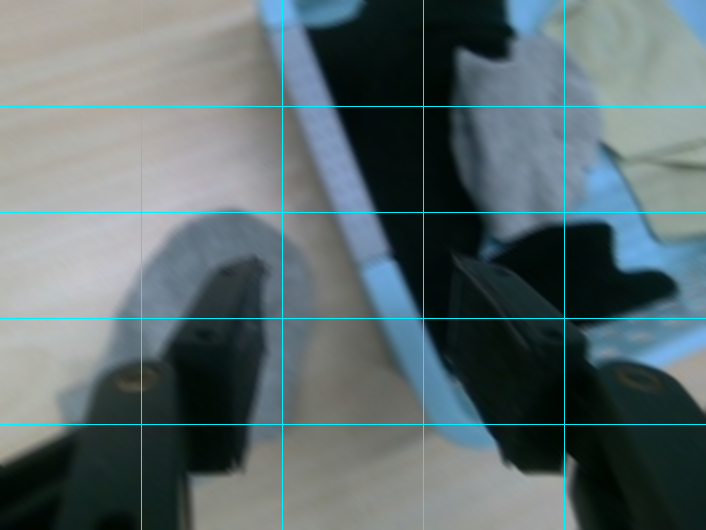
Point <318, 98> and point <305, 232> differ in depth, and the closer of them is point <318, 98>.
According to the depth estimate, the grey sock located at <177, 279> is 19.7 centimeters from the camera.
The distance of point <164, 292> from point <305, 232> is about 7.3 centimeters.
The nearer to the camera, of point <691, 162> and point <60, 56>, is point <60, 56>.
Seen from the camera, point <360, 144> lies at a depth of 21.8 centimeters.
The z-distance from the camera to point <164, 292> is 19.4 centimeters.
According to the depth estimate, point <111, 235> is 21.2 centimeters from the camera.
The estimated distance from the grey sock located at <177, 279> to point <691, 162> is 26.6 centimeters.
